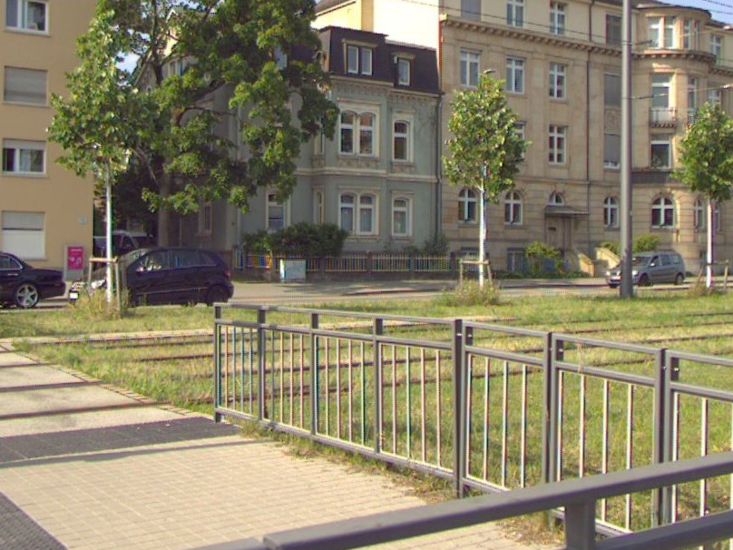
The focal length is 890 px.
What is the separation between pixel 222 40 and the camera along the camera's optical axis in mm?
35560

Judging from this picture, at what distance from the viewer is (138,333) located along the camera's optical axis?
543 inches

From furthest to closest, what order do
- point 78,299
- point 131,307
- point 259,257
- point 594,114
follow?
point 594,114 > point 259,257 > point 131,307 > point 78,299

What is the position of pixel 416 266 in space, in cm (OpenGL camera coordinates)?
(234, 42, -4399)

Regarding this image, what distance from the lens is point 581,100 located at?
56.6m

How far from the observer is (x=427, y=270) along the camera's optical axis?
44.3 metres

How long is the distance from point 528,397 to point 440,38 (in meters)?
42.4

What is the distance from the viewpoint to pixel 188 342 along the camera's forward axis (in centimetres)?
1307

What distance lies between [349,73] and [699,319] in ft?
91.2

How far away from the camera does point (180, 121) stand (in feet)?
120

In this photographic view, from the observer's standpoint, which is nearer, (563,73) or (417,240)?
(417,240)

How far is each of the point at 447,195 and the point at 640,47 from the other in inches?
716

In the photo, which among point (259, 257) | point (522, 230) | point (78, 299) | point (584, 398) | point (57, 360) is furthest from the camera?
point (522, 230)

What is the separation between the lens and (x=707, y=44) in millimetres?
64541

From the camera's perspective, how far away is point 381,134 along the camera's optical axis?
45.4 metres

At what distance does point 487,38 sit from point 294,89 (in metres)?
13.7

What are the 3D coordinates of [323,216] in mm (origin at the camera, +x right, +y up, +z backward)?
(-2168, 2739, -43457)

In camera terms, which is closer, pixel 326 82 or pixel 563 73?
pixel 326 82

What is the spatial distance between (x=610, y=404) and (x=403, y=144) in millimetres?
40141

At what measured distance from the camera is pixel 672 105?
194 feet

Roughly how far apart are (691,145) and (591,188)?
2780 centimetres

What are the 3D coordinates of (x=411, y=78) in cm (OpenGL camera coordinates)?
(236, 1015, -4813)

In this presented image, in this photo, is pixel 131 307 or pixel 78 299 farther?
pixel 131 307
